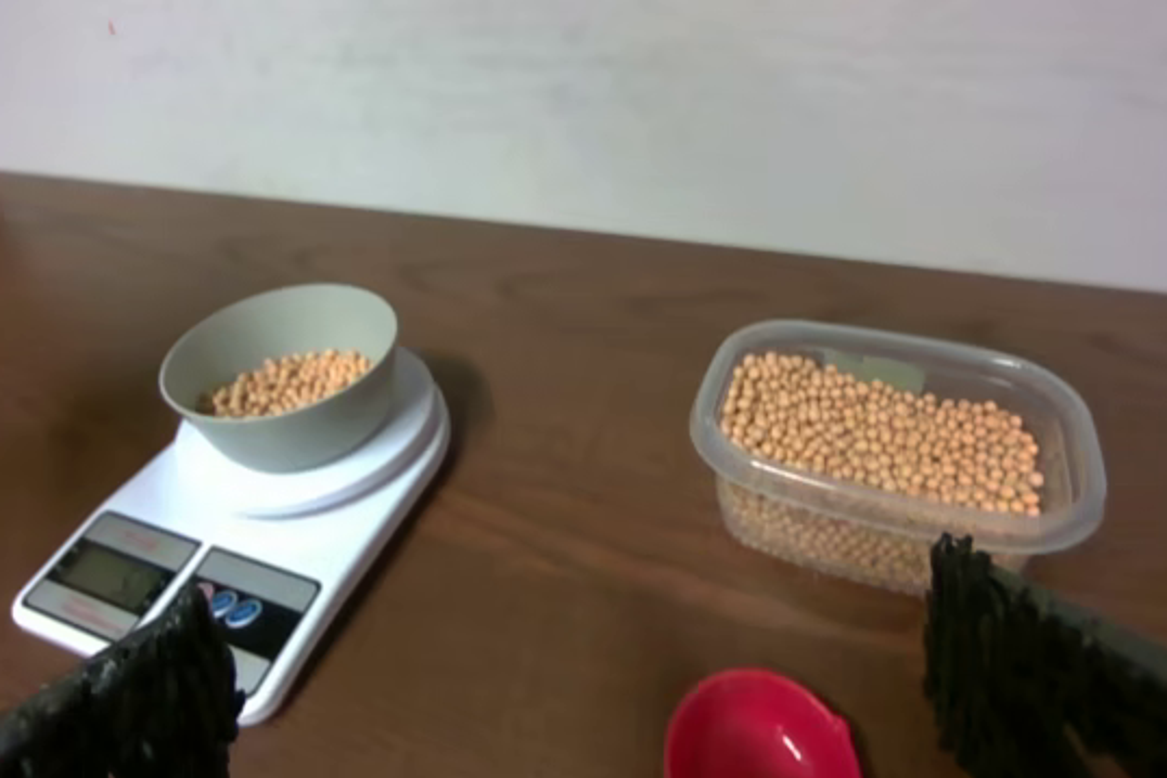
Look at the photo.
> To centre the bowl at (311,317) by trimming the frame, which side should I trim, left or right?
right
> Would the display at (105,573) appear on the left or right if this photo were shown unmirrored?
left
